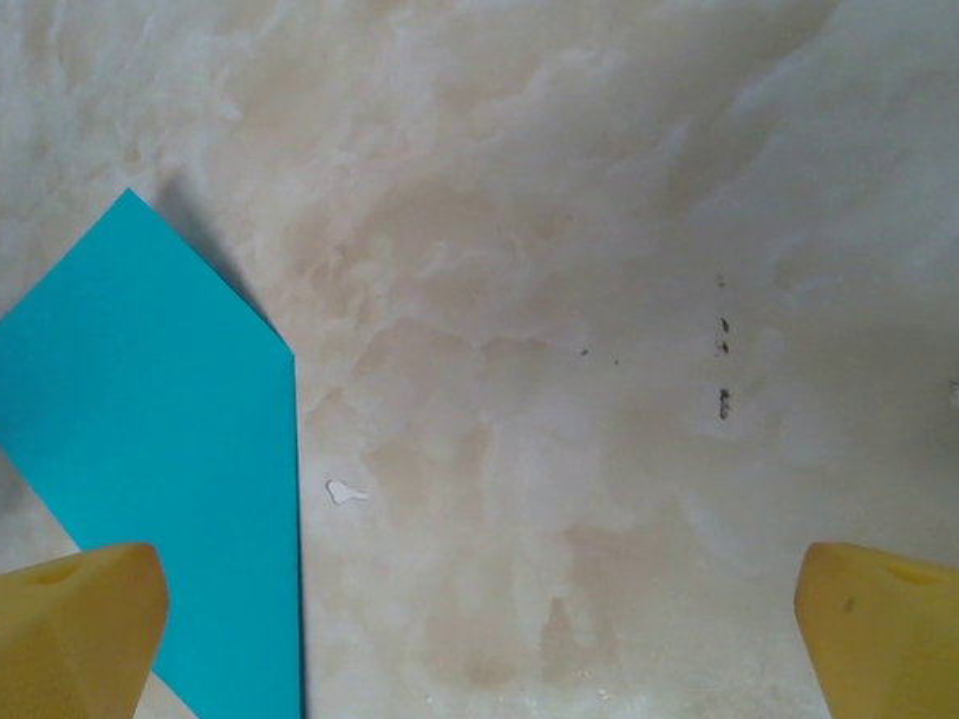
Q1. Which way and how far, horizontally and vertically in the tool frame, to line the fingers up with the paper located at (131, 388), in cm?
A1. left 11.9 centimetres; down 3.9 centimetres

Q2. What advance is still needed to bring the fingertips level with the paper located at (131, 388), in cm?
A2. 12.0 centimetres

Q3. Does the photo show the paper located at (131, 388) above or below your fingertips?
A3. above

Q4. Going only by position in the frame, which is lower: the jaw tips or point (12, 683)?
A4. point (12, 683)

